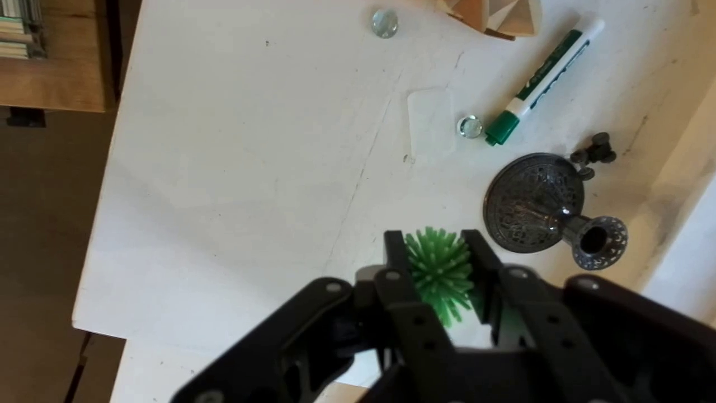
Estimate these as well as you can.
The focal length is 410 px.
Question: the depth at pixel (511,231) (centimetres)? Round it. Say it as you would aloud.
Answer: Thirty-seven centimetres

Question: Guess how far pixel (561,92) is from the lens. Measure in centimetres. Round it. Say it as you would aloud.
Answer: Thirty-three centimetres

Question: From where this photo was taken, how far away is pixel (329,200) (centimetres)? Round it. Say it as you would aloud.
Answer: Thirty-three centimetres

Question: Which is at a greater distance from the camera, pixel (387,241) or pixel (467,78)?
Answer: Pixel (467,78)

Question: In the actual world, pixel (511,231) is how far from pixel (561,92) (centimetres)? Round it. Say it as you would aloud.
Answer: Twelve centimetres

